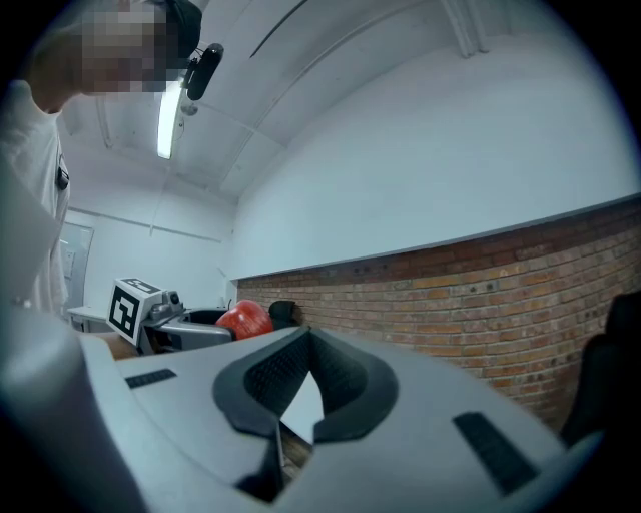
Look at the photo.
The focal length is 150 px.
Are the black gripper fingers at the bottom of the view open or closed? Closed or nearly closed, tips together
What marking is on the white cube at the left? A black and white square marker pattern
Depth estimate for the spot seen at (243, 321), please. 0.178 metres
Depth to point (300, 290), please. 1.327 metres
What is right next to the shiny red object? Another gripper with a marker cube
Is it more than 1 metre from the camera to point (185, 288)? yes
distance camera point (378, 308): 0.837 metres
